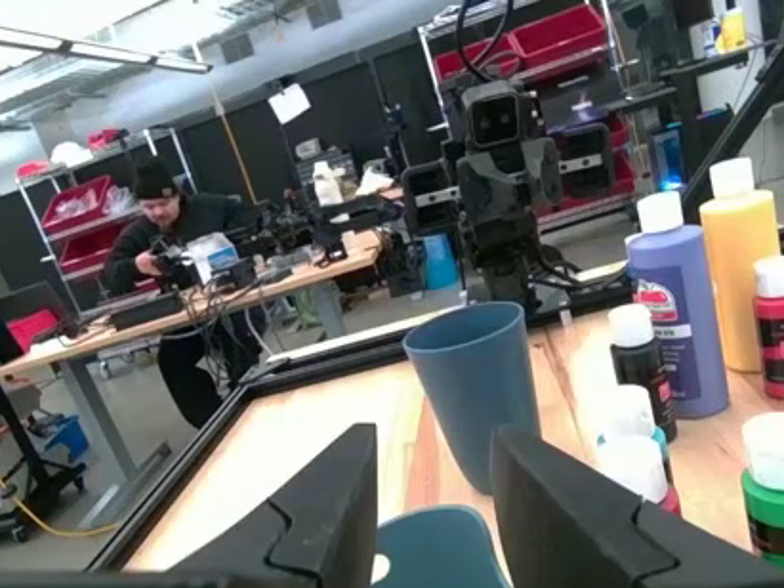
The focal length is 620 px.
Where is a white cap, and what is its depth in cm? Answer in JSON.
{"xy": [781, 436], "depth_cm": 25.3}
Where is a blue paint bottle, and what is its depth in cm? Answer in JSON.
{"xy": [670, 270], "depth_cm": 42.2}
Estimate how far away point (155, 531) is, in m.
0.58
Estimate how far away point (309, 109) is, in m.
5.00
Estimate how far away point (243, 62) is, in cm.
502.4
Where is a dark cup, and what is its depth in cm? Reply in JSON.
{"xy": [466, 350], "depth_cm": 40.0}
